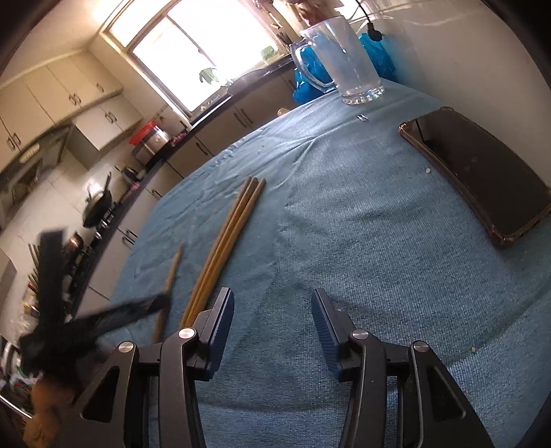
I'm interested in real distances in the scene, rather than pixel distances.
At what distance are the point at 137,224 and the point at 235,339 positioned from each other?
1.28 meters

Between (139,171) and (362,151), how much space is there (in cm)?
203.9

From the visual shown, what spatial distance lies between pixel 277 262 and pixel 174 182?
5.310 feet

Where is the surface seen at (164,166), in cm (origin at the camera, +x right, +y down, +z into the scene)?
(-85.0, -56.5, 145.8)

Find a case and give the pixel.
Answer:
(478, 175)

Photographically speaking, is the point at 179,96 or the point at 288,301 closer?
the point at 288,301

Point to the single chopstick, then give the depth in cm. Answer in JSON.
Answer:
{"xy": [172, 269], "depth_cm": 26.3}

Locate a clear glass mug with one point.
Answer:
(344, 58)

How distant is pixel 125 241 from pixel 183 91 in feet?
5.17

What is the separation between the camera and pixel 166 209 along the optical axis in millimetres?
484

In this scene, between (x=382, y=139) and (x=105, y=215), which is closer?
(x=382, y=139)

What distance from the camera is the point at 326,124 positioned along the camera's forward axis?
27.2 cm

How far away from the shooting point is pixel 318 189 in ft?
0.64

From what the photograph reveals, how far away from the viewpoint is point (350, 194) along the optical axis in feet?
0.55

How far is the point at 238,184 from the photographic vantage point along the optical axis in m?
0.31

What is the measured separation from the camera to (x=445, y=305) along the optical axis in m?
0.08

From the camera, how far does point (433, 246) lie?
0.10 metres

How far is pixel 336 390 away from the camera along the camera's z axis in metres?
0.09

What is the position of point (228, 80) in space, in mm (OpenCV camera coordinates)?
(-355, -1286, 1352)

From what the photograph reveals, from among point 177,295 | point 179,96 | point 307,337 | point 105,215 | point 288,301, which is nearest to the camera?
point 307,337
